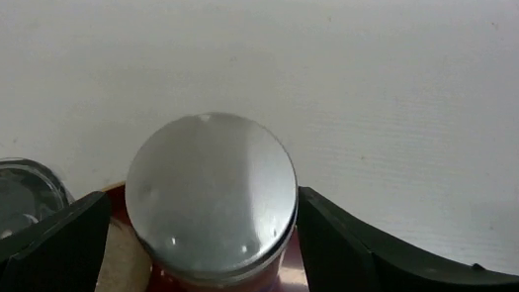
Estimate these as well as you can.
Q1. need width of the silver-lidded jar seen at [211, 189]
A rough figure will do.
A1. About 6 cm, judging by the image.

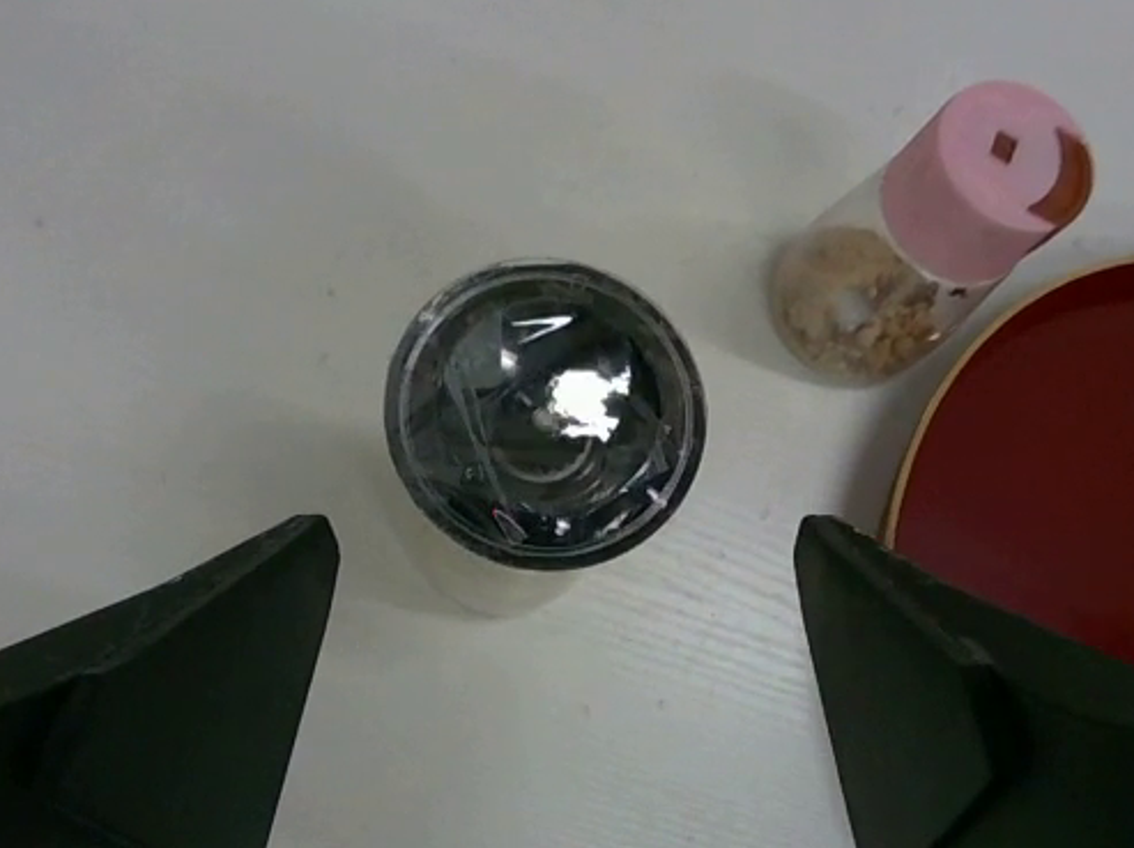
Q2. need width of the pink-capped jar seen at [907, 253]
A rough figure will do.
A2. About 5 cm, judging by the image.

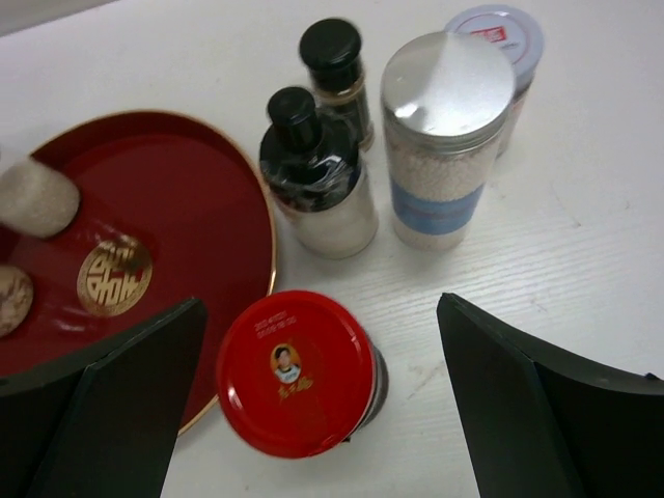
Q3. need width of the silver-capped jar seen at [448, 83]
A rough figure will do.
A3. About 5 cm, judging by the image.

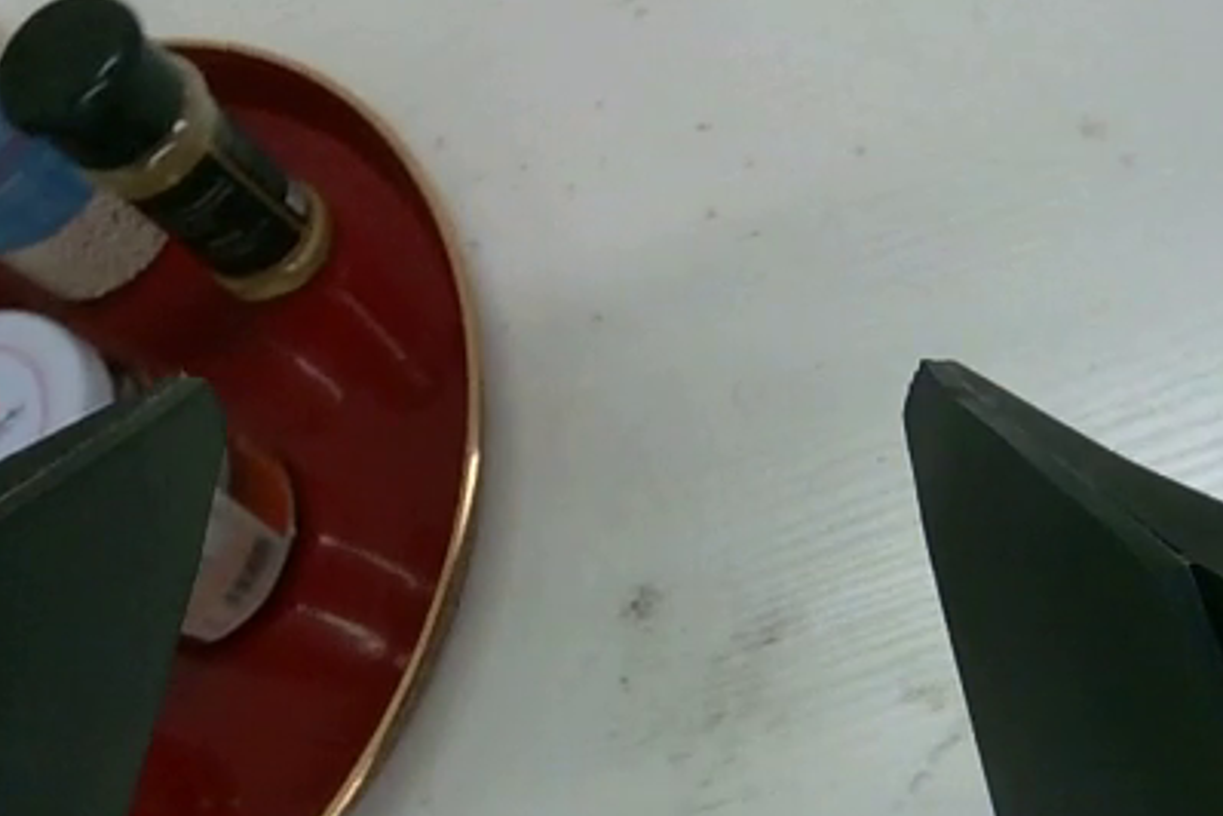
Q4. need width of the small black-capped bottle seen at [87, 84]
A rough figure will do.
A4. About 4 cm, judging by the image.

